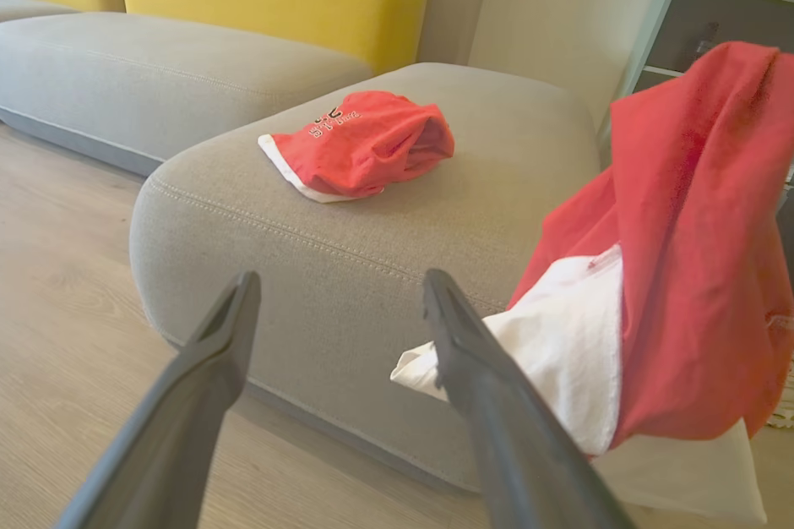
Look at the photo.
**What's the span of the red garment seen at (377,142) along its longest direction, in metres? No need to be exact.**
Physically, the red garment seen at (377,142) is about 0.17 m in length.

